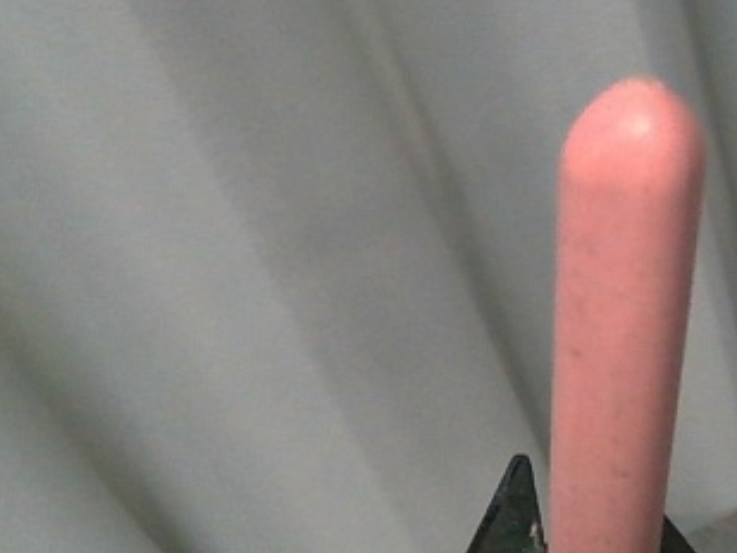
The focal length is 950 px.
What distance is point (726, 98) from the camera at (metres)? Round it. Approx. 0.42 metres.
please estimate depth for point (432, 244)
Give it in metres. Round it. Approx. 0.39 metres.
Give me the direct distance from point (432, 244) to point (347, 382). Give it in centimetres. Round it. Approx. 7 centimetres.
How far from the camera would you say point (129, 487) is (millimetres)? Approx. 430 millimetres.
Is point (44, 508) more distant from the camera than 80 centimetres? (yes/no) No.
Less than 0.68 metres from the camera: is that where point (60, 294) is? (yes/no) Yes.
